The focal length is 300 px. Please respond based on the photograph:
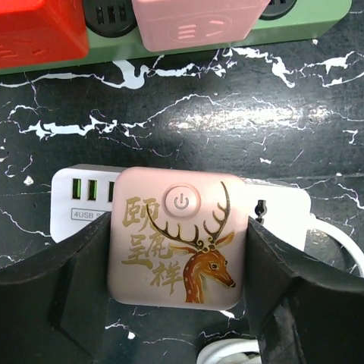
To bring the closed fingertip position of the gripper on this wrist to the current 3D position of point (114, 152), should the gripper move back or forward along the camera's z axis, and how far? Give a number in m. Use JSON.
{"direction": "forward", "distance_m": 0.055}

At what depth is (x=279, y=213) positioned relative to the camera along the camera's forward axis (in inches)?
7.16

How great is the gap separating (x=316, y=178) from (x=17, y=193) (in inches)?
8.35

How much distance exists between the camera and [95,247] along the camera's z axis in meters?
0.109

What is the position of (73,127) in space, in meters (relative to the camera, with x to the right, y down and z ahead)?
(-0.074, -0.037, 0.201)

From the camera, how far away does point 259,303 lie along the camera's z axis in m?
0.112

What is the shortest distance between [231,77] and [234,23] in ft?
0.197

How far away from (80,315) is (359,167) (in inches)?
8.09

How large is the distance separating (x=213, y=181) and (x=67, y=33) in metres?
0.096

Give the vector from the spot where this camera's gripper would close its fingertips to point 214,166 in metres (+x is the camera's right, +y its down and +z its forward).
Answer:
(0.024, -0.032, 0.059)

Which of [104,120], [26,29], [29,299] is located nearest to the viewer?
[29,299]

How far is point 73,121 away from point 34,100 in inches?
1.14

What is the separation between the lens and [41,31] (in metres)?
0.127

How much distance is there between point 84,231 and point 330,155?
0.175 meters

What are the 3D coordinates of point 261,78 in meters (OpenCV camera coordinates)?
(0.054, -0.071, 0.201)

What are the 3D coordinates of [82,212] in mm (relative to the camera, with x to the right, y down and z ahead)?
(-60, 18, 178)

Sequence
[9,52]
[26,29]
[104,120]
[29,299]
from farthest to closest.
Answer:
[104,120]
[9,52]
[26,29]
[29,299]

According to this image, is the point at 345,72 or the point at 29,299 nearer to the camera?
the point at 29,299

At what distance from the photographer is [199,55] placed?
19.8 cm

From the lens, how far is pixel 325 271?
82 mm

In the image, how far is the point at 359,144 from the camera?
20.8 centimetres

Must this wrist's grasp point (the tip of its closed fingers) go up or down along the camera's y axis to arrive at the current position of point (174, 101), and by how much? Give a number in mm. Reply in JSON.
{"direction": "up", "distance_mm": 75}

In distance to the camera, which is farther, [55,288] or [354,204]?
[354,204]

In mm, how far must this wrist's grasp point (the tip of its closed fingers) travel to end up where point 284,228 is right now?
74

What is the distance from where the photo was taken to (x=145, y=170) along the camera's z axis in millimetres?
123

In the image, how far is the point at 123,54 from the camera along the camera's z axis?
18.5 cm

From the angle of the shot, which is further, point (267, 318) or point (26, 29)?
point (26, 29)
